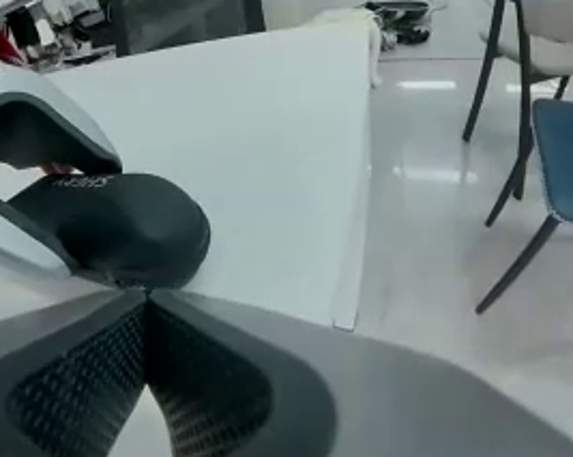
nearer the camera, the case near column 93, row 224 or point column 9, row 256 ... Point column 9, row 256.
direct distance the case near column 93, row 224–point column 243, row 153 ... 15.0 centimetres.
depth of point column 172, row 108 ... 34.2 centimetres.
